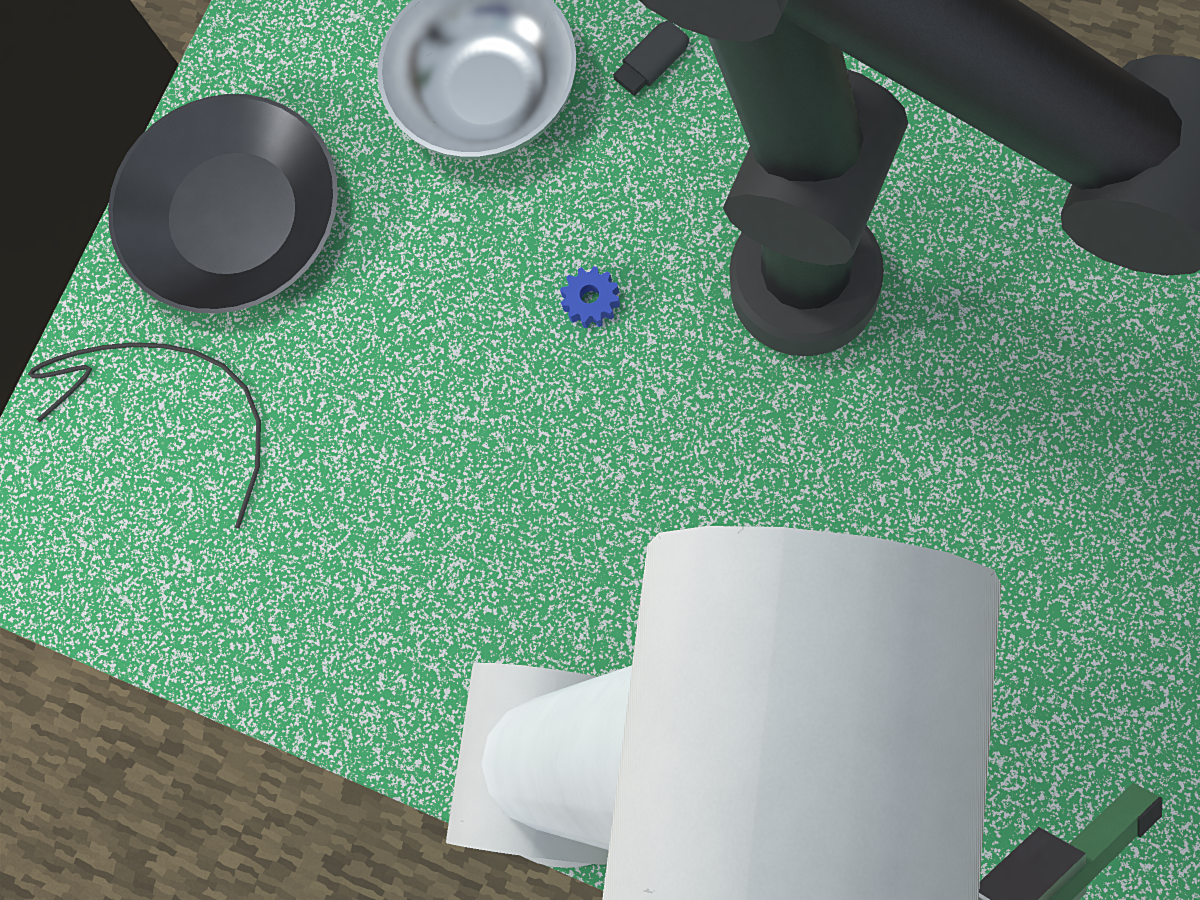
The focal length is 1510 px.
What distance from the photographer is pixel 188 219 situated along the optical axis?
986 millimetres

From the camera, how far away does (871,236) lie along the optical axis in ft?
2.971

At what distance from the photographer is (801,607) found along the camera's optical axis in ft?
0.993

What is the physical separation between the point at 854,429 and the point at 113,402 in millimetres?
468

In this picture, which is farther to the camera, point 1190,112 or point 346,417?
point 346,417

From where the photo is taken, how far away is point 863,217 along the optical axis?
29.38 inches

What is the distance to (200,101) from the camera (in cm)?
98.6

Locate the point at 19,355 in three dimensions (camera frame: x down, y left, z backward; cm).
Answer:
(-9.6, 58.9, -153.3)

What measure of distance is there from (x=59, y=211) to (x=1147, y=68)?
1140mm

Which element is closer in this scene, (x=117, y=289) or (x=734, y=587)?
(x=734, y=587)

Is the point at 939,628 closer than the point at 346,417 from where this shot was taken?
Yes

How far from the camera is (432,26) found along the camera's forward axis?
98.7 centimetres

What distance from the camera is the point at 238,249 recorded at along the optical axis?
3.207 ft

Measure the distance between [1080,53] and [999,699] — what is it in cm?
38.5

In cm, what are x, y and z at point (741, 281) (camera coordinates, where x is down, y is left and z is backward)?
(-10.1, -8.5, -90.5)

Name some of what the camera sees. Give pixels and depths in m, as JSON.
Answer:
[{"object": "plate", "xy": [222, 203], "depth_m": 0.986}, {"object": "plug", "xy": [652, 57], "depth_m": 0.972}]

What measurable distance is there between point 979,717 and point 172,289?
753mm

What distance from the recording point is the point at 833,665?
0.299 meters
